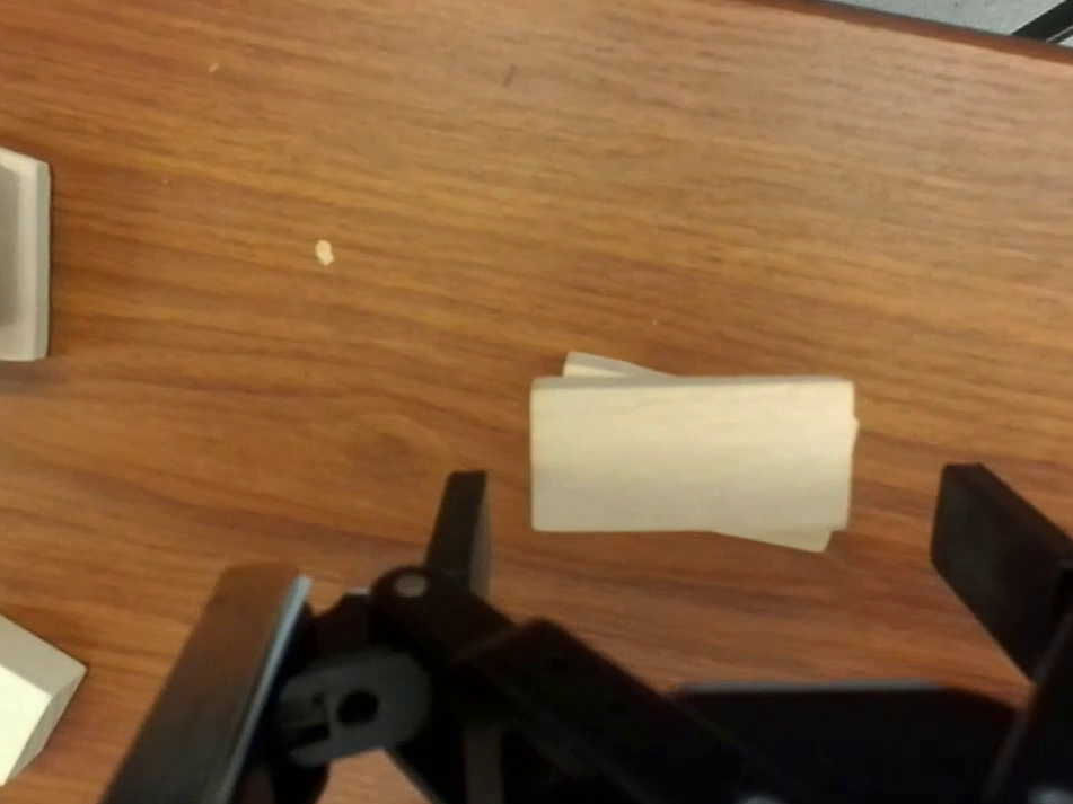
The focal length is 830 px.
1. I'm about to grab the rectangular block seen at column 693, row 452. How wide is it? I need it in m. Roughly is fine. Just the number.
0.03
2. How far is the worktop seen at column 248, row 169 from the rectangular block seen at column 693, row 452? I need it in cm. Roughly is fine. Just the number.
13
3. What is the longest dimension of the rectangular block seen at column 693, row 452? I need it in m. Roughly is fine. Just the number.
0.07
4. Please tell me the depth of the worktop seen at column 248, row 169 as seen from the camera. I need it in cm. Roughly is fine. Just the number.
20
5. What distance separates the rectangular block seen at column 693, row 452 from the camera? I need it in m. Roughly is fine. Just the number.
0.18
